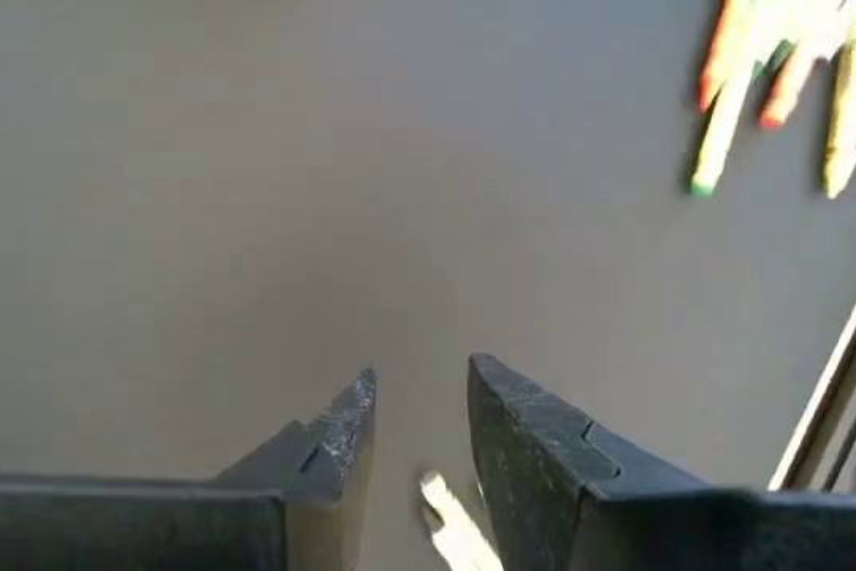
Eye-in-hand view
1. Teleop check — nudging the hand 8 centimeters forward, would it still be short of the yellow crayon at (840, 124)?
Yes
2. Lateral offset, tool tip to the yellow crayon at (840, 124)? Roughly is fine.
Right 20 centimeters
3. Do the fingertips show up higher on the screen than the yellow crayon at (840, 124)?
No
